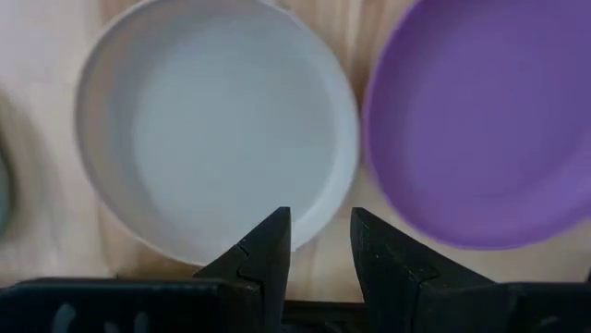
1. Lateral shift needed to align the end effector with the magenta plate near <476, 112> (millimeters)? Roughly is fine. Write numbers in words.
right by one hundred twenty millimetres
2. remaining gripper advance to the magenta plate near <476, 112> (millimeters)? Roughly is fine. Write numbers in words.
one hundred twenty-two millimetres
